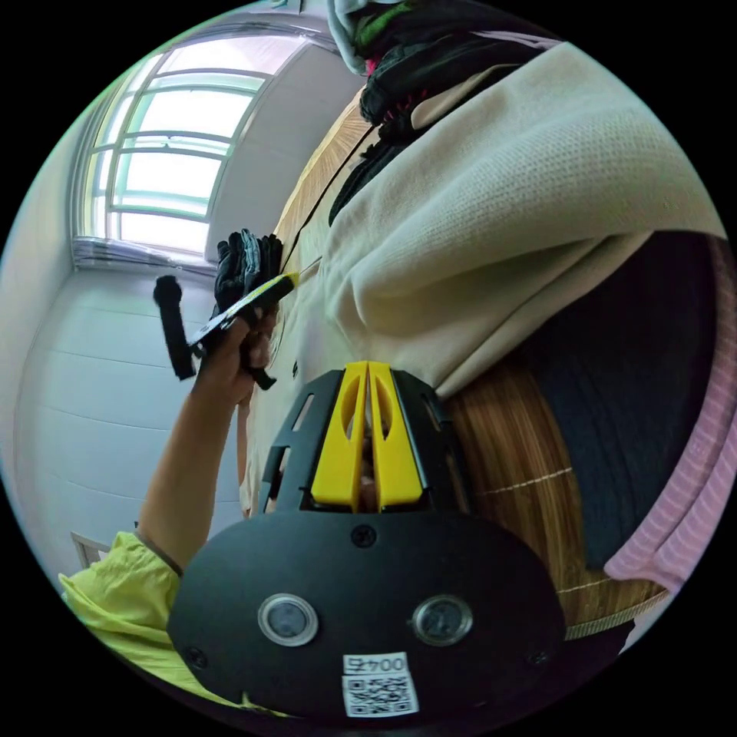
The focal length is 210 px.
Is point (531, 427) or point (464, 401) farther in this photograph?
point (464, 401)

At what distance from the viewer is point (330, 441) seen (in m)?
0.075

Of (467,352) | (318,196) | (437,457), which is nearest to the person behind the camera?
(437,457)

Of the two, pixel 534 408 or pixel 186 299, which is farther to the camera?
pixel 186 299

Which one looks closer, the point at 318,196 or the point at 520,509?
the point at 520,509

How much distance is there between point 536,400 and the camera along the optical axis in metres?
0.081

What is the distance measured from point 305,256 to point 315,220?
95 millimetres

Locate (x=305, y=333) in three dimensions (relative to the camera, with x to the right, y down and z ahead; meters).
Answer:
(-0.095, -0.059, 0.302)

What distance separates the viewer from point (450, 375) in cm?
10.6

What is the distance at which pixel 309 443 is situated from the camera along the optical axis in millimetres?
74

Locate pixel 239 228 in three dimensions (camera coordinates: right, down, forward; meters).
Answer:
(-1.238, -1.372, 1.520)

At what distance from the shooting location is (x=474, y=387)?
4.26 inches

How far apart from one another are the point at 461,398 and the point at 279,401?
36.2 centimetres

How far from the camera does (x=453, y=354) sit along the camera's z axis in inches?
4.03

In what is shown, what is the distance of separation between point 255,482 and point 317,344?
492 millimetres

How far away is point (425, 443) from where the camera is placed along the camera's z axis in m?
0.074

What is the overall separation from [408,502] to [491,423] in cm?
6.5

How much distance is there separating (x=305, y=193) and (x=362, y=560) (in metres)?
0.945

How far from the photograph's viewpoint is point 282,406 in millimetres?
367

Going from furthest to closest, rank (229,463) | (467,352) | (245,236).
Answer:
(229,463) → (245,236) → (467,352)

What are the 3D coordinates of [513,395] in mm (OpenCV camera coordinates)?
(70, 11, 90)

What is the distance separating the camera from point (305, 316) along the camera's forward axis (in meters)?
0.307

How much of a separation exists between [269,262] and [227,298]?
0.181 m
